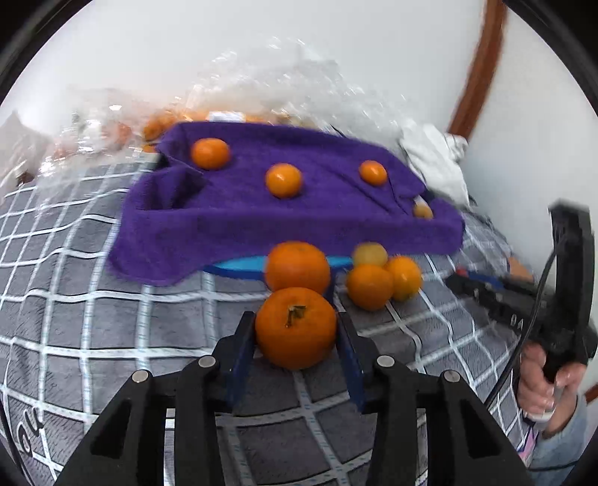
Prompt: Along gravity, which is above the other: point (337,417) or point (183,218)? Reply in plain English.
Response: Of point (337,417) and point (183,218), point (183,218) is higher.

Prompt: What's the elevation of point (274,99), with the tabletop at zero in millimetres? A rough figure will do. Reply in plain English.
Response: Measured up from the tabletop, point (274,99) is at 63 mm.

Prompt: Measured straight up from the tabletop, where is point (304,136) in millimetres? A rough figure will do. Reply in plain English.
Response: Measured up from the tabletop, point (304,136) is at 31 mm.

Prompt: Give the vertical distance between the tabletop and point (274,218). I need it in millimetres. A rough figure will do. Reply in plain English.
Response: Point (274,218) is 33 mm above the tabletop.

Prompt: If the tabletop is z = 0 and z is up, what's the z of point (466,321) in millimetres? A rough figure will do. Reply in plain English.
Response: Measured up from the tabletop, point (466,321) is at 0 mm.

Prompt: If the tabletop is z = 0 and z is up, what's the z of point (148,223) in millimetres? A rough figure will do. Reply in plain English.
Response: Relative to the tabletop, the height of point (148,223) is 33 mm.

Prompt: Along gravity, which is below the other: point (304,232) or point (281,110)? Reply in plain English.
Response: Of point (304,232) and point (281,110), point (304,232) is lower.

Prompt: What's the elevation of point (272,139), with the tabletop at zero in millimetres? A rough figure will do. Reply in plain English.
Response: Relative to the tabletop, the height of point (272,139) is 22 mm.

